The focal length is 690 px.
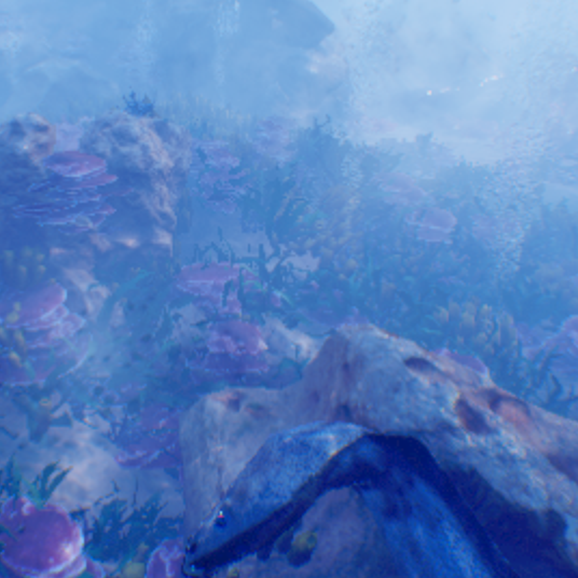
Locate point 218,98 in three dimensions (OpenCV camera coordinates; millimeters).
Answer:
(-2242, -6029, 20836)

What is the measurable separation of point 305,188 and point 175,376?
17.0ft

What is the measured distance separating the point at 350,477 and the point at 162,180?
6.01 metres

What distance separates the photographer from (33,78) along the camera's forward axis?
720 inches

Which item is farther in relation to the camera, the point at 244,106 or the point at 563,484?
the point at 244,106

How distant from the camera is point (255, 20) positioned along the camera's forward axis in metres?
22.7

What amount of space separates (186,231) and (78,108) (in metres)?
8.05

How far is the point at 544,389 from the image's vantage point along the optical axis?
1083 cm

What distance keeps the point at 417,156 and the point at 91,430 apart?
15.8m

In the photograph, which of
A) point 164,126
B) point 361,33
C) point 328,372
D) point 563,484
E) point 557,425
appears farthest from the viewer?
point 361,33

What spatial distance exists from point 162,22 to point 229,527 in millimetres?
19364

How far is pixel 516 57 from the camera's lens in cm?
3980

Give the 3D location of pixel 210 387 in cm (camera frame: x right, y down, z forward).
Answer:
(-109, 123, 932)

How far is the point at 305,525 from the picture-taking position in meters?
6.95

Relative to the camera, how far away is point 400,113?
3090 centimetres

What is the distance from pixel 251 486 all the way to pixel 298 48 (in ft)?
64.5

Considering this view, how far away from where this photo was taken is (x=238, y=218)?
12100mm

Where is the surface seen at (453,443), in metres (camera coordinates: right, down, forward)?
(1.36, 1.25, 6.32)

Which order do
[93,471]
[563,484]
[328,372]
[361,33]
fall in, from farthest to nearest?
[361,33]
[93,471]
[328,372]
[563,484]

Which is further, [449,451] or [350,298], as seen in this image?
[350,298]

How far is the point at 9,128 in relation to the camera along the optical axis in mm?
8814

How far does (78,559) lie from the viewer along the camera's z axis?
6.67 metres

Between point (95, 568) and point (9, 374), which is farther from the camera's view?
point (9, 374)
